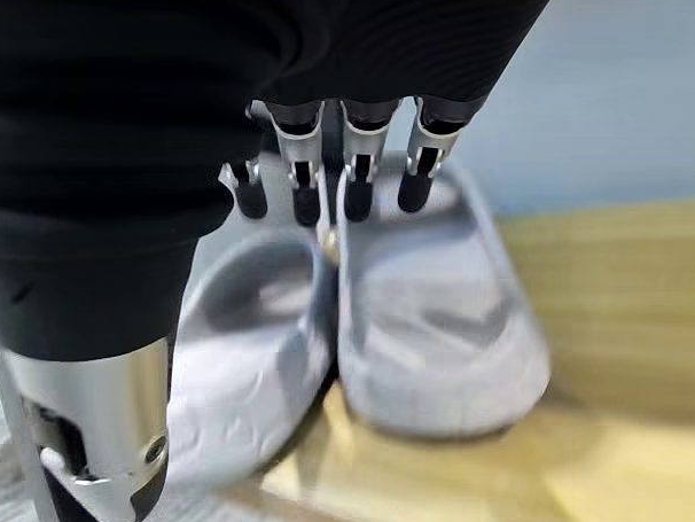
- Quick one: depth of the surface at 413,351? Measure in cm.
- ~17.4 centimeters
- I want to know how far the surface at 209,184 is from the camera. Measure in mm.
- ~60 millimeters
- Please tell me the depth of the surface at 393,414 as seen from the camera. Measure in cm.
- ~16.9 centimeters
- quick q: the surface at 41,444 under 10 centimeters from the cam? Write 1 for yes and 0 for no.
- 1
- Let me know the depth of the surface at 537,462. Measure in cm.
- ~15.9 centimeters
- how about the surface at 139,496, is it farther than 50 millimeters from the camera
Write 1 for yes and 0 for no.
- 1
